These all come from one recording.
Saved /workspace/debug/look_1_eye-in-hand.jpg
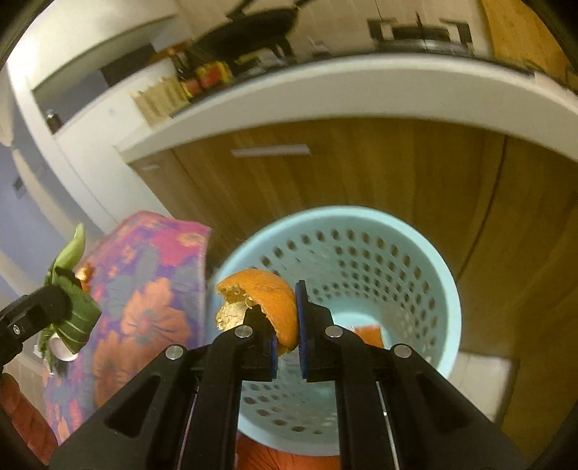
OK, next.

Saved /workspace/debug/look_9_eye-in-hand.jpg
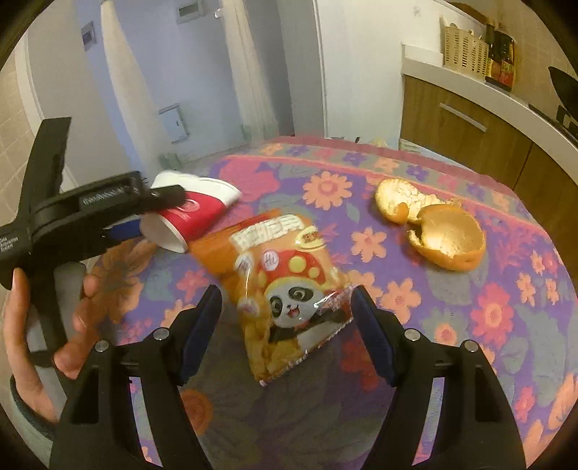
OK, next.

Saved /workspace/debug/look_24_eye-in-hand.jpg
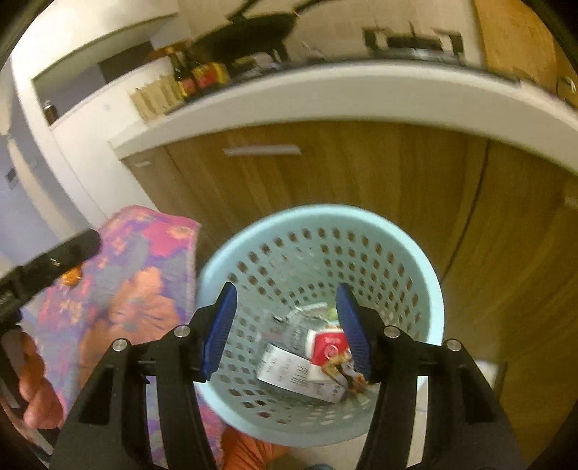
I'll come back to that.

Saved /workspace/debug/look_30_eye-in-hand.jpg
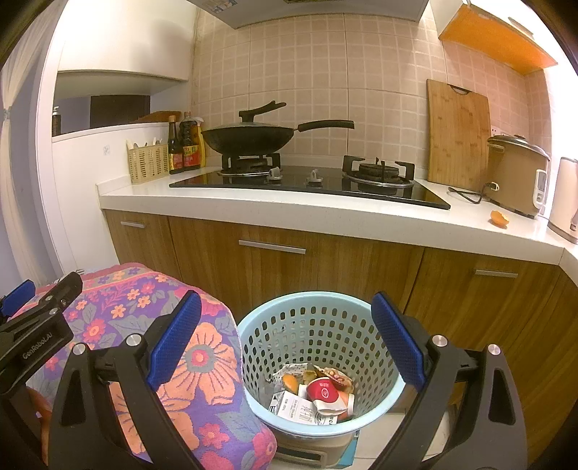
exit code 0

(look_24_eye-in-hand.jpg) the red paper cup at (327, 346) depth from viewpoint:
27 centimetres
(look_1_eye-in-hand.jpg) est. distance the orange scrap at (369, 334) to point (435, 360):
25 centimetres
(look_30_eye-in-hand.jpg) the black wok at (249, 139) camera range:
60 centimetres
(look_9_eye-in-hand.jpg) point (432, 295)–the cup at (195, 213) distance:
20 centimetres
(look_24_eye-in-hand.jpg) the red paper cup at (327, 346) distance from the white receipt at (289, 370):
6 centimetres
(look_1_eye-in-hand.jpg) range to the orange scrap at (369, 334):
37 centimetres
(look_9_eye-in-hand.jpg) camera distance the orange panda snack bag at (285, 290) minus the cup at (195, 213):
-6 centimetres
